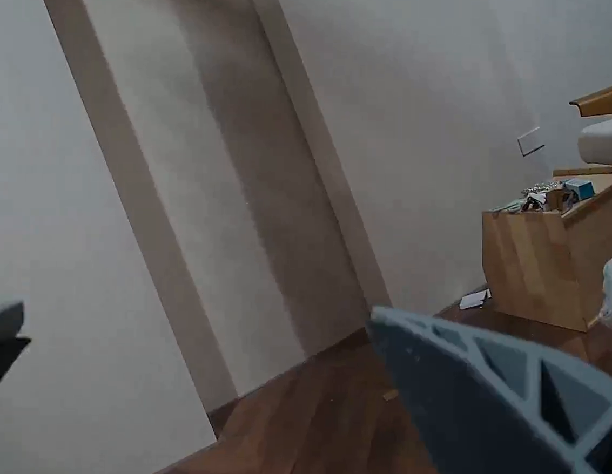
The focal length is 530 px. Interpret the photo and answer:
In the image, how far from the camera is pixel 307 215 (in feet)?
6.924

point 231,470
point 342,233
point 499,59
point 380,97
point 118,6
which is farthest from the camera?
point 499,59

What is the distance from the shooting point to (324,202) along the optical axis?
2.144 meters

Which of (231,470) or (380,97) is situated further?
(380,97)

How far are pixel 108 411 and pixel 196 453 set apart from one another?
12.96 inches

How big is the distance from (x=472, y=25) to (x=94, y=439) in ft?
7.042

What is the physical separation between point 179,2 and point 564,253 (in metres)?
1.536

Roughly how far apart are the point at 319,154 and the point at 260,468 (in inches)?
43.78

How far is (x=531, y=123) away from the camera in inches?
102.37

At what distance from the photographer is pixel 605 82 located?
2964 millimetres

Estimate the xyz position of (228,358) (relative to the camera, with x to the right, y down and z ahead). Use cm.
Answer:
(-27.5, 46.2, 199.1)

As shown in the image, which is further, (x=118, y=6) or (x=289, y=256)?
(x=289, y=256)

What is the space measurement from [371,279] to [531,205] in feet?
2.130

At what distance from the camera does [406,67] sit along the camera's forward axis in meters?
2.073

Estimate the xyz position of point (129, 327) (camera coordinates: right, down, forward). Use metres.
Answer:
(-0.538, 0.299, 1.625)

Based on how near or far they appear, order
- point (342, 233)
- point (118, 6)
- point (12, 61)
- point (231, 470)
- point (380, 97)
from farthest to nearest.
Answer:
1. point (342, 233)
2. point (380, 97)
3. point (118, 6)
4. point (231, 470)
5. point (12, 61)

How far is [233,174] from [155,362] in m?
0.733

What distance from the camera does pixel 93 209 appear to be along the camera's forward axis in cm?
155.1

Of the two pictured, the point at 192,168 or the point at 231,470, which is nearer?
the point at 231,470

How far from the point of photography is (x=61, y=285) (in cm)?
152.1

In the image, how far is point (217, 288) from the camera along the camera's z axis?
1957 millimetres

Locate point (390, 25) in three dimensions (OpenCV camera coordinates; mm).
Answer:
(352, -811, 2035)

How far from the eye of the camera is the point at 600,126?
2.195m
